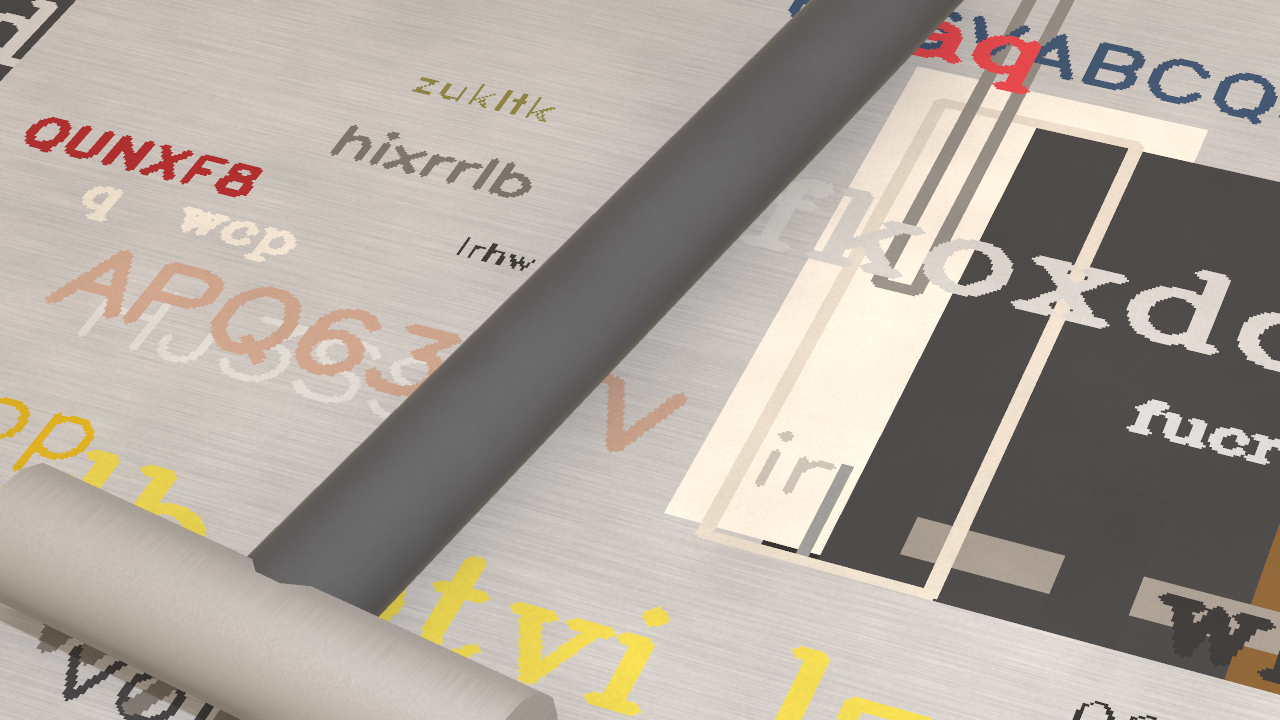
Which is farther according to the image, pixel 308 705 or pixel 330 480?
pixel 330 480

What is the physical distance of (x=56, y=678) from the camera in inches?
22.27

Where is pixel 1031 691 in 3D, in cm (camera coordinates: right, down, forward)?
(7.0, 6.0, 56.0)

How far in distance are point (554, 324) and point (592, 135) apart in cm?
9.6

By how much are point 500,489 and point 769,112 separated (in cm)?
10.7

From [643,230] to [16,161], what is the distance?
5.95 inches

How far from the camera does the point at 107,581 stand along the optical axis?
0.55 meters

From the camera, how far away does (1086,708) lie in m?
0.56

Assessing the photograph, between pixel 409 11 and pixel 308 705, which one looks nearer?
pixel 308 705

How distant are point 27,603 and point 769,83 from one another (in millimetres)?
196

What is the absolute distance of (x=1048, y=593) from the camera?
578 millimetres

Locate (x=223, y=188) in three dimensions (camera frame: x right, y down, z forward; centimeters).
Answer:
(-9.0, -3.7, 67.4)

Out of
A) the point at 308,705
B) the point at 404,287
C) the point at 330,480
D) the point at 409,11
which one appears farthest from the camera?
the point at 409,11

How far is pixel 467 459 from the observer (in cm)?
57.8

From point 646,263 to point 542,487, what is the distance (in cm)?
5.1

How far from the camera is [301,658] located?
1.755 ft

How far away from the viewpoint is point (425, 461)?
0.57 metres

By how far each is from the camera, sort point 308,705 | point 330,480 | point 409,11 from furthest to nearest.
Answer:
point 409,11 → point 330,480 → point 308,705

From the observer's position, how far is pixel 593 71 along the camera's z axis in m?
0.70

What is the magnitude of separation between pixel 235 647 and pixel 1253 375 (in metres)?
0.22

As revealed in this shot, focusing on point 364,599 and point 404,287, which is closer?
point 364,599

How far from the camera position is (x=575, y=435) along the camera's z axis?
24.13 inches

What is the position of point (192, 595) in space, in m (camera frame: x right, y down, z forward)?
(-0.078, 0.041, 0.546)
